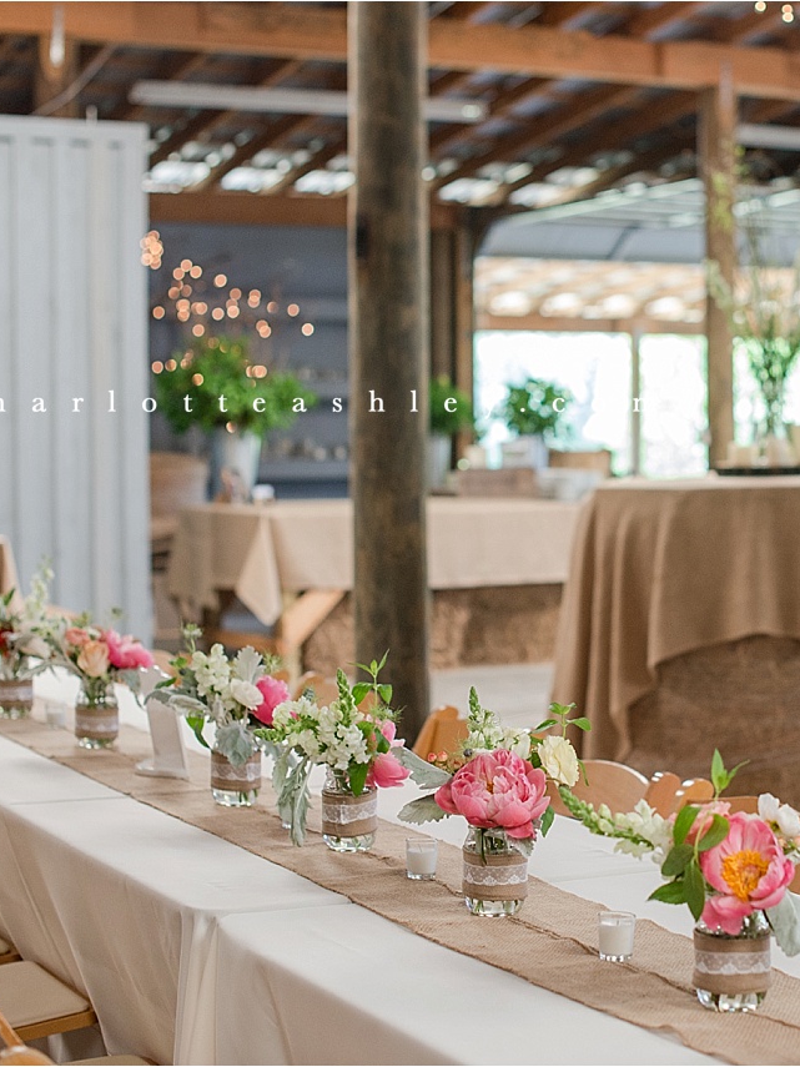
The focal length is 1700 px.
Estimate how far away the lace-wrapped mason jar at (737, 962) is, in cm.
177.3
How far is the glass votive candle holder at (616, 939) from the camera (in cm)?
196.0
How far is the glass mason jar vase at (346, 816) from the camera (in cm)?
245.5
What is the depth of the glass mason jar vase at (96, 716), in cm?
330.7
